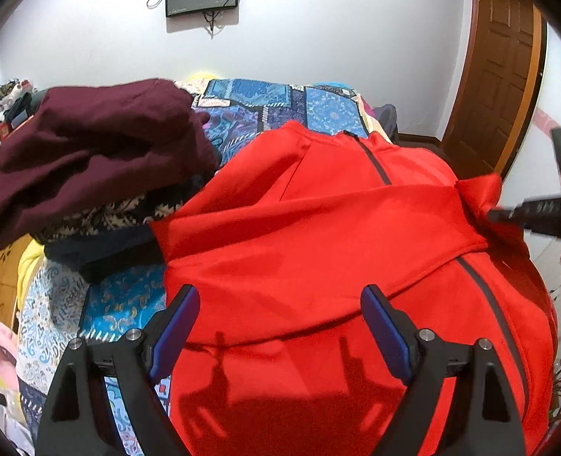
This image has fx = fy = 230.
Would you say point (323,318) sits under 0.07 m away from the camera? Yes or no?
no

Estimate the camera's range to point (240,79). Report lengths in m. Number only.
0.598

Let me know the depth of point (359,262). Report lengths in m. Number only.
0.201

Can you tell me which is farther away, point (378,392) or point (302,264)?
point (302,264)

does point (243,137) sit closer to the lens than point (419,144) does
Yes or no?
yes

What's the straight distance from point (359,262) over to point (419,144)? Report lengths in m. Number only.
2.052

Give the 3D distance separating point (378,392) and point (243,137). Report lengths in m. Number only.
0.393

